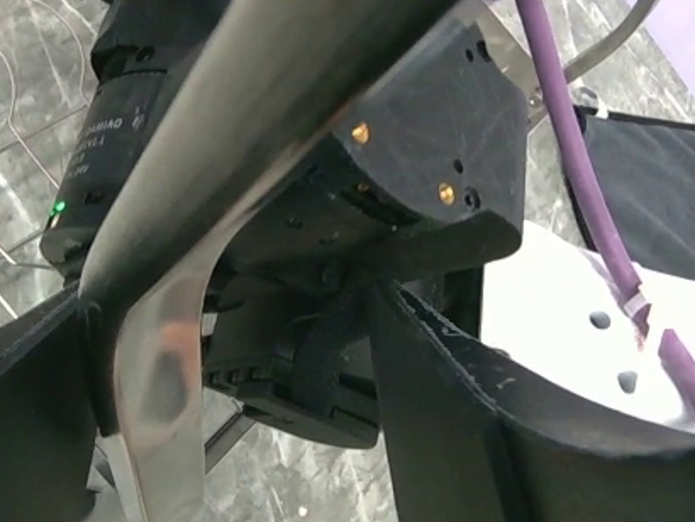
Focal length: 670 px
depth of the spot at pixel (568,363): 20.8 centimetres
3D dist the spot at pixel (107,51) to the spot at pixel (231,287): 7.7 centimetres
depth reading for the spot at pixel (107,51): 18.0 centimetres
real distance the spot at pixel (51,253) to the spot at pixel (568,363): 15.2 centimetres
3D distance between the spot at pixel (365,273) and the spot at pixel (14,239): 22.5 centimetres
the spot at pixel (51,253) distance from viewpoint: 16.9 centimetres
